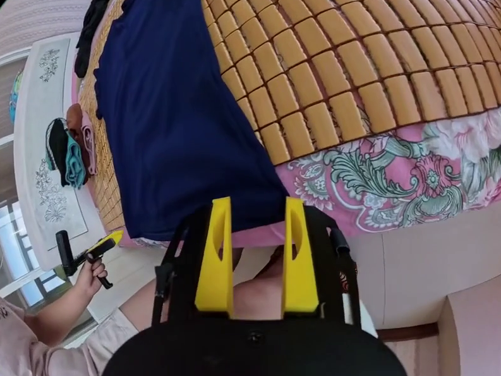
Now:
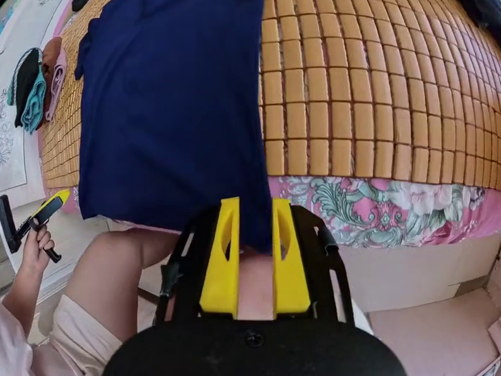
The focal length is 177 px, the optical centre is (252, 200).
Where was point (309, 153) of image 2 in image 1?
[309, 125]
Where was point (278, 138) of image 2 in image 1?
[271, 121]
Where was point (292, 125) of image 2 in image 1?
[279, 102]
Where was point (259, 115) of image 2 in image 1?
[245, 106]
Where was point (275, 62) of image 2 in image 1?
[242, 48]
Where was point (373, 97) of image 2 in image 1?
[356, 31]
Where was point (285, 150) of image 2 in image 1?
[282, 132]
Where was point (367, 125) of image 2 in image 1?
[363, 65]
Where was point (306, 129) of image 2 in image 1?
[296, 99]
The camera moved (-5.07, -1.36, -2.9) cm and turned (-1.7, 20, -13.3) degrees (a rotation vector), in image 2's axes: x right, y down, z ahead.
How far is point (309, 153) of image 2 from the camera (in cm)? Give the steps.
Match in image 1: (309, 125)
Lens distortion: too large to triangulate
Depth by eye ≈ 19.1 cm
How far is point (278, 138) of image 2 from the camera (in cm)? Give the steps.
Match in image 1: (271, 121)
Lens distortion: small
With the camera's turn undone = (271, 121) rotated by (1.7, -20, 13.3) degrees = (228, 114)
Disparity in x = 228 − 278 = -50 px
Pixels from centre = 228 − 252 = -24 px
Depth = (focal length × move right − pixels from centre × move ahead) ÷ disparity = (177 × (-5.07) − (-24) × (-2.9)) ÷ (-50) = (-897.39 − 69.6) ÷ (-50) = -966.99 ÷ (-50) = 19.3 cm
